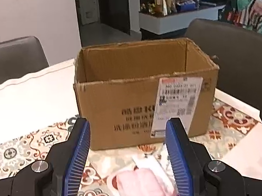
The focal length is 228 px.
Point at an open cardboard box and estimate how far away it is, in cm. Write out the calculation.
Pixel: (145, 96)
Opposite edges: (76, 101), (216, 83)
Apparent size = sqrt((216 - 76)**2 + (101 - 83)**2) = 141 px
True size ~ 23.2 cm
Depth = focal length * true size / apparent size = 228 * 23.2 / 141 = 37.5 cm
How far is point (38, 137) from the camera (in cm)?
44.1
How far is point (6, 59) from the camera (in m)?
0.688
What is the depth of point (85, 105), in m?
0.350
